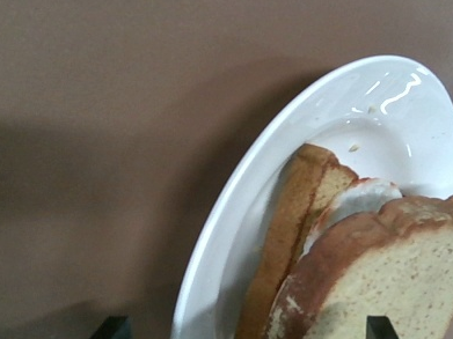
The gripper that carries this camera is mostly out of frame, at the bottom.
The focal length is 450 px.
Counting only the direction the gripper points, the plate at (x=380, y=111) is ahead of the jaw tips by 7.2 cm.
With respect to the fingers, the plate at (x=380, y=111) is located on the right.
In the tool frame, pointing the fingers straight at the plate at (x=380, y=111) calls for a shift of 6.3 cm to the right and 8.1 cm up.
